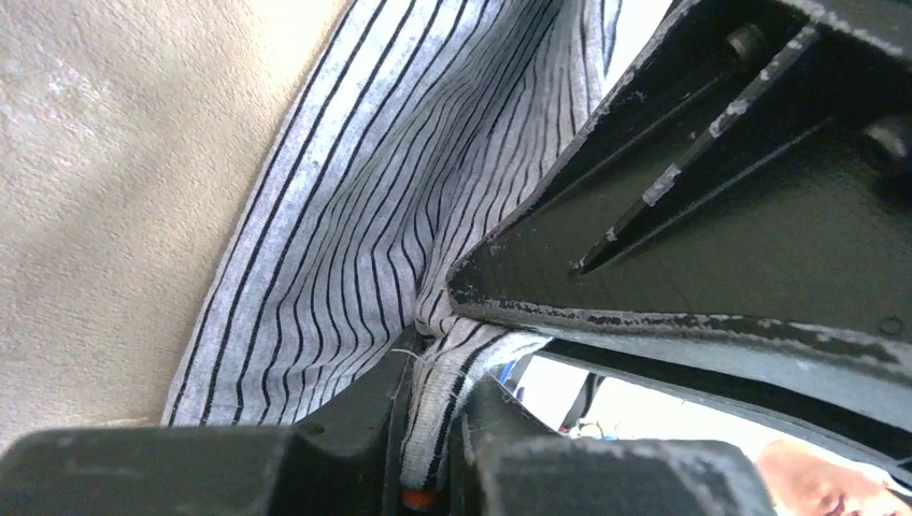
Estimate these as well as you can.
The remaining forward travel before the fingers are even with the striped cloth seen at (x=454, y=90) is 0.047 meters.
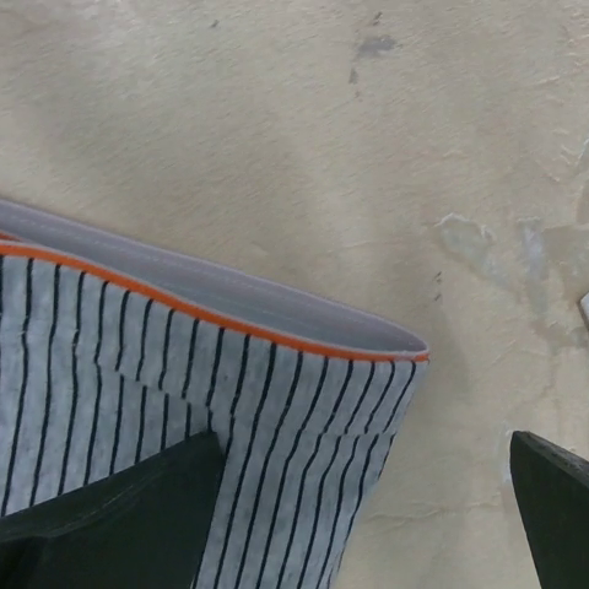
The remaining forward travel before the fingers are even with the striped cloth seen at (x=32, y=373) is 0.005 meters.
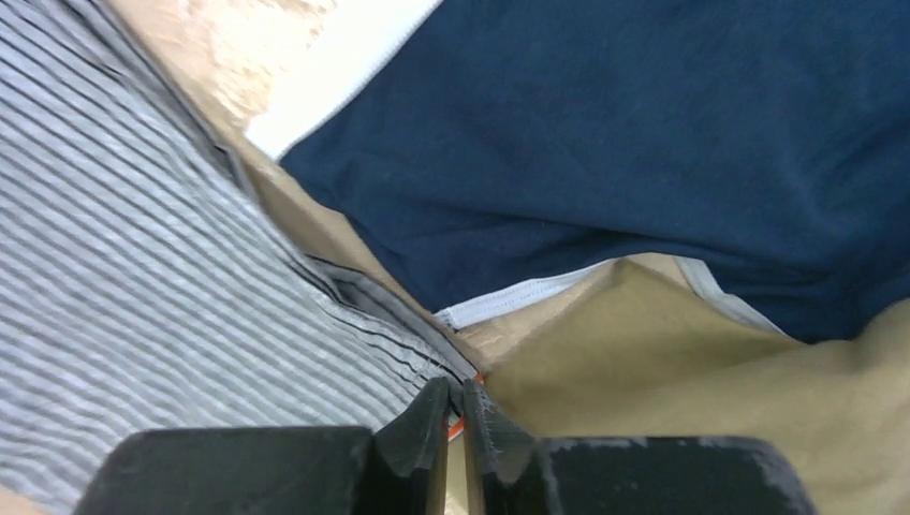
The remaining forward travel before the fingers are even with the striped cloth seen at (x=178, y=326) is 0.036 meters.
